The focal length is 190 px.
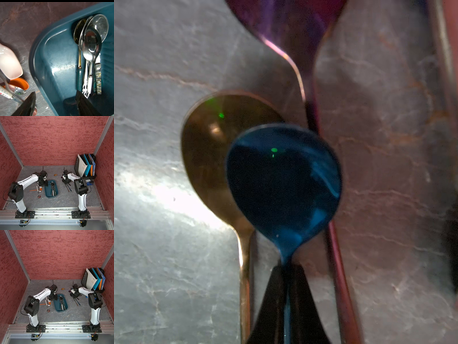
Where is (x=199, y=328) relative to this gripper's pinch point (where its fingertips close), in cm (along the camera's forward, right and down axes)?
(1.4, -4.9, 3.3)

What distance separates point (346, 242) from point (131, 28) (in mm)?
116

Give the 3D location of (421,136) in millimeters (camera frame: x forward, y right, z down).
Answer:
(79, 55, -14)

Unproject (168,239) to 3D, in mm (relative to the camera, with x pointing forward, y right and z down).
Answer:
(91, -55, 29)

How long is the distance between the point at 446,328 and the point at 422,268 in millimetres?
48

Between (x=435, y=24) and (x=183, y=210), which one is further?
(x=183, y=210)

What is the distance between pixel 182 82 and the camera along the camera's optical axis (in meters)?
0.071

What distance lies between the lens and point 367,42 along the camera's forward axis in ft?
0.223

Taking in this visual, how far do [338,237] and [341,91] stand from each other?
0.061 meters

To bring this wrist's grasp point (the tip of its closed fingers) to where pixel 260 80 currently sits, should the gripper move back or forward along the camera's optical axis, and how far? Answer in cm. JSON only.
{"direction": "back", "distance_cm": 2.5}

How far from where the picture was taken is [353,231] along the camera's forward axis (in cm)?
9.2

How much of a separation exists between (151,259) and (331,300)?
0.094 meters

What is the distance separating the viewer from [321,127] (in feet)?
0.251

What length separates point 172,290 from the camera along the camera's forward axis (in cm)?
10.1

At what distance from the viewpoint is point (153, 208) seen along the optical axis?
0.283ft

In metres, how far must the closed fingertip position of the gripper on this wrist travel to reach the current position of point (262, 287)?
0.016

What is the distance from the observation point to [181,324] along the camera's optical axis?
10.9 cm

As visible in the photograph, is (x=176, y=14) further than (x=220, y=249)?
No

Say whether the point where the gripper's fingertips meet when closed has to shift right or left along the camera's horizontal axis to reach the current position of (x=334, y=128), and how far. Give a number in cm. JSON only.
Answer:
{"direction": "right", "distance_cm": 1.8}

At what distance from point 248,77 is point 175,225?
0.225 feet

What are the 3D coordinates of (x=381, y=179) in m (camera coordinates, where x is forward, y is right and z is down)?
(0.084, 0.042, 0.003)

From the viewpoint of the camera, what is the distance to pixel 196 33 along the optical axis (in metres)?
0.066

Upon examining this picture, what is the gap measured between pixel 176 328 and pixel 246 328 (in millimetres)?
41

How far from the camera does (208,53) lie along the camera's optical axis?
0.068m

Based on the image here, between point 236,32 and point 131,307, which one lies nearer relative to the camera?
point 236,32
